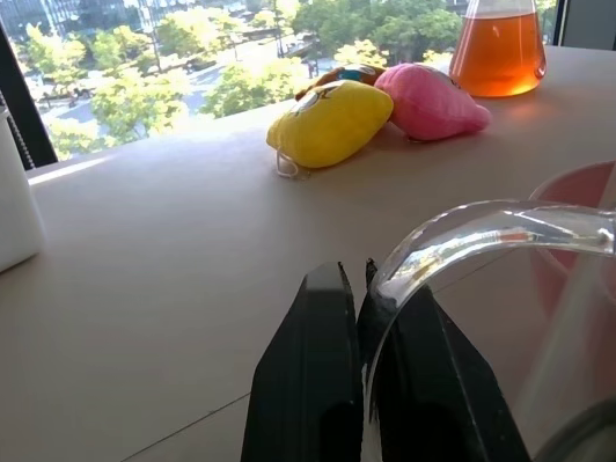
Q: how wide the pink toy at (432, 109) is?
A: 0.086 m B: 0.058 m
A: B
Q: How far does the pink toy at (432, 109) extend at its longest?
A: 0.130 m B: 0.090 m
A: B
